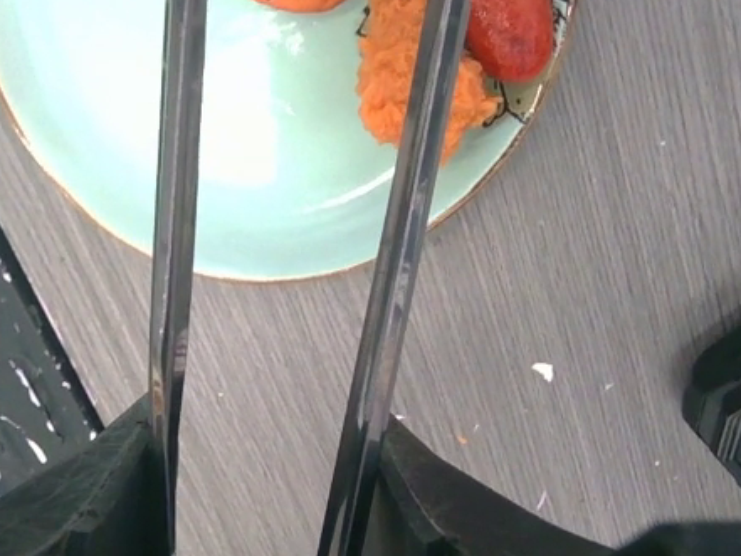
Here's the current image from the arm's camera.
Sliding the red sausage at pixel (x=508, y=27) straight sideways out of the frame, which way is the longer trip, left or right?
left
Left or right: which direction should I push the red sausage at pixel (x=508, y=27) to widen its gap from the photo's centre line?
right
